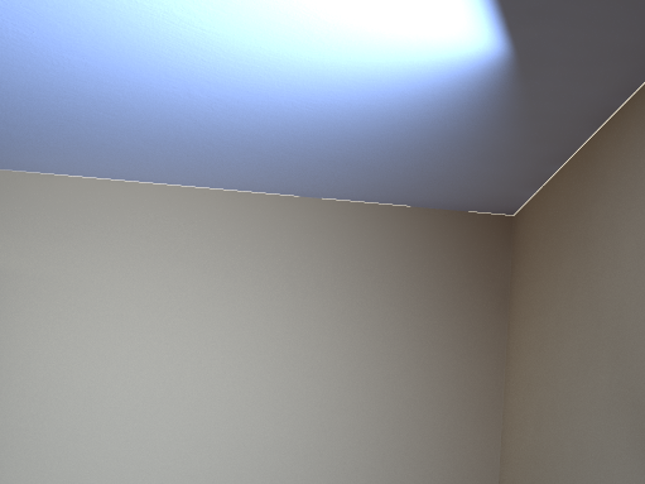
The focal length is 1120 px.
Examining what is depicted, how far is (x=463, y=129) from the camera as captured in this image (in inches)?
243

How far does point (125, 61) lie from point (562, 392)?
294 cm

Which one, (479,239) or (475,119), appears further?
(479,239)

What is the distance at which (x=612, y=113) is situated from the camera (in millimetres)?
5736

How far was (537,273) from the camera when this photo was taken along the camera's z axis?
7084 mm

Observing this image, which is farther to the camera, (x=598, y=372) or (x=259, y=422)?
(x=259, y=422)

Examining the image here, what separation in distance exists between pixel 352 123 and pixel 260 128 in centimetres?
57

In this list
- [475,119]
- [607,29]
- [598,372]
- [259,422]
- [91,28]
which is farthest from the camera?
[259,422]

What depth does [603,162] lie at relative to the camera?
5.84m

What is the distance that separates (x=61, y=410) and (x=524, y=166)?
3.48 meters

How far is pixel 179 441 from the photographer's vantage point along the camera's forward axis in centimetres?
754

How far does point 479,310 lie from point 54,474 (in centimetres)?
313

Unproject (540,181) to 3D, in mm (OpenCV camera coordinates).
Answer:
(1368, -376, 7066)

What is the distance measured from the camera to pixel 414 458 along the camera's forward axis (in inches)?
299

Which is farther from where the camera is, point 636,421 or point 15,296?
point 15,296

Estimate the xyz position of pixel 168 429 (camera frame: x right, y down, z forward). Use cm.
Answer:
(-105, 127, 756)

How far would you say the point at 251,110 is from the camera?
615 cm

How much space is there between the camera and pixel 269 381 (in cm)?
766

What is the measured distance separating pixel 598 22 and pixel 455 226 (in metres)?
3.38

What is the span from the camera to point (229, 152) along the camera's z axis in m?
6.98

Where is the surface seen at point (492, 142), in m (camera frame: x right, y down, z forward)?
(0.96, -0.56, 6.36)

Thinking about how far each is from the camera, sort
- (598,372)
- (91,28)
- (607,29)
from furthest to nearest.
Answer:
(598,372), (91,28), (607,29)

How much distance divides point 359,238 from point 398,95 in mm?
2282
